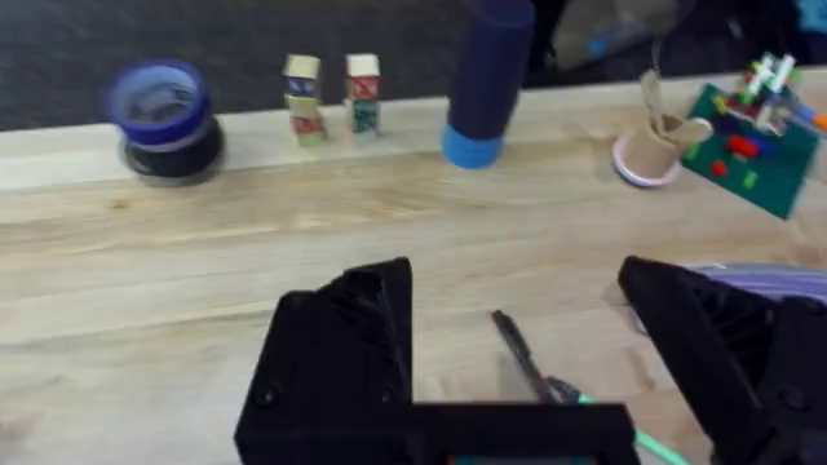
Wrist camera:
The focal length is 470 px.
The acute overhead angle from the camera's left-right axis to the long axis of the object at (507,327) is 63 degrees.
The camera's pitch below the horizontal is 62 degrees.
